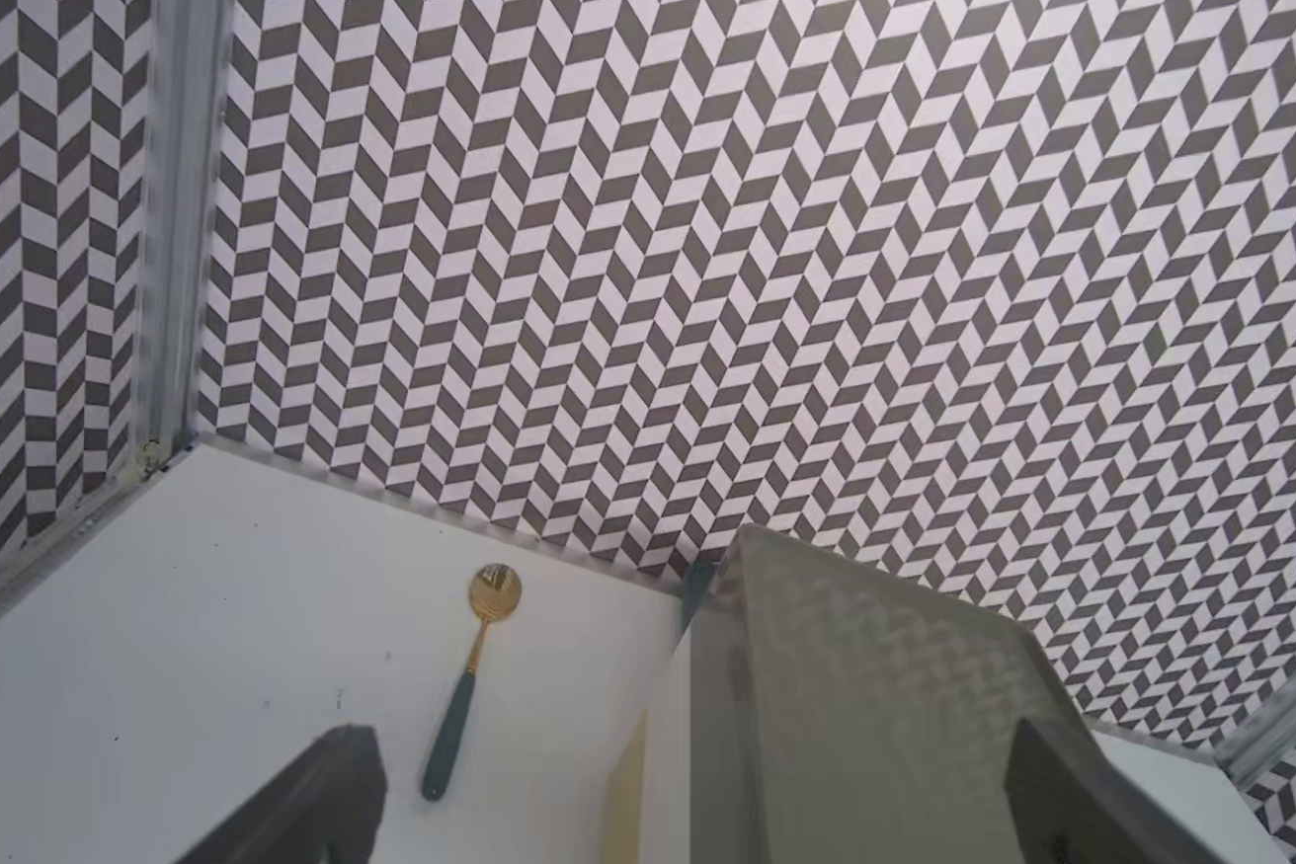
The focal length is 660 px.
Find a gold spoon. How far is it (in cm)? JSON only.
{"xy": [497, 583], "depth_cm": 54.9}
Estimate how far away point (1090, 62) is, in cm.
48.5
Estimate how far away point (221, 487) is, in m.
0.537
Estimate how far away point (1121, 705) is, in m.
0.756
